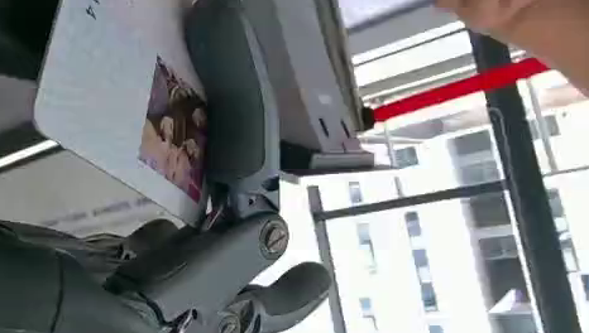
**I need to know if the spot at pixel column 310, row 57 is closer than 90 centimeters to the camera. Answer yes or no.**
No

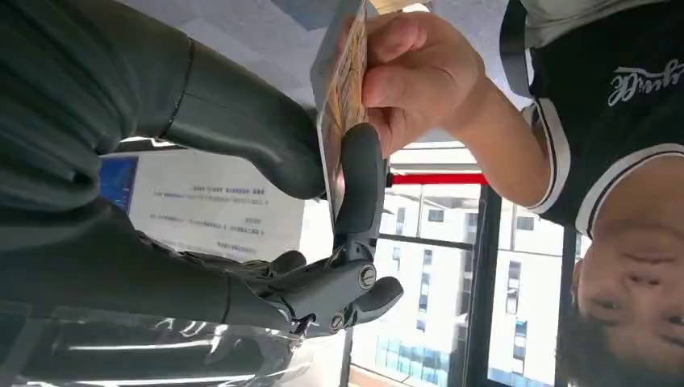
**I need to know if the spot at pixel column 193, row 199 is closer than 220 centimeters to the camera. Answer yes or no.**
No

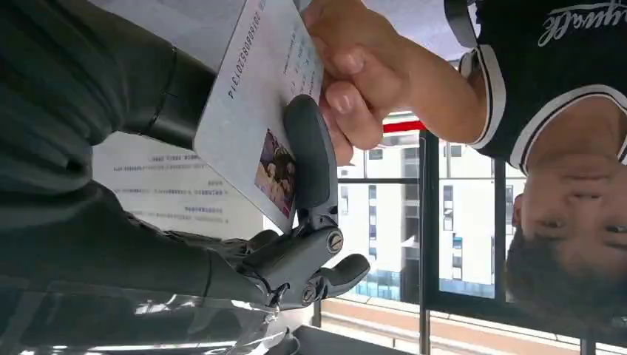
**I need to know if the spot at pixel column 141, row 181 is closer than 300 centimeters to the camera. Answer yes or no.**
No

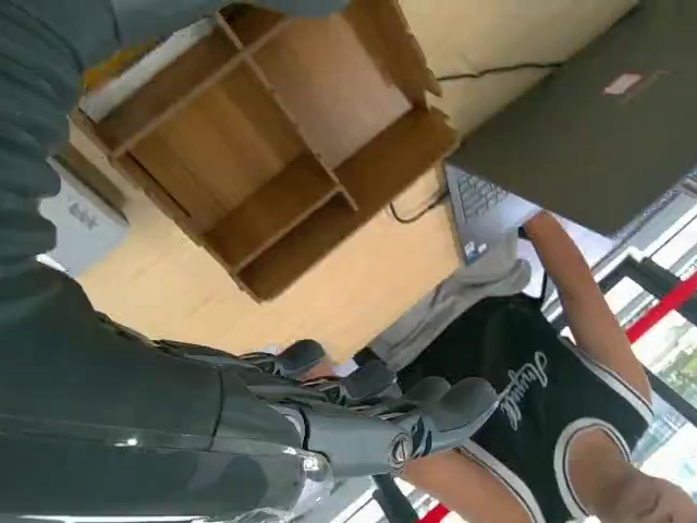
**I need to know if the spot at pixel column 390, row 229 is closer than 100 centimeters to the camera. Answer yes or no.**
Yes

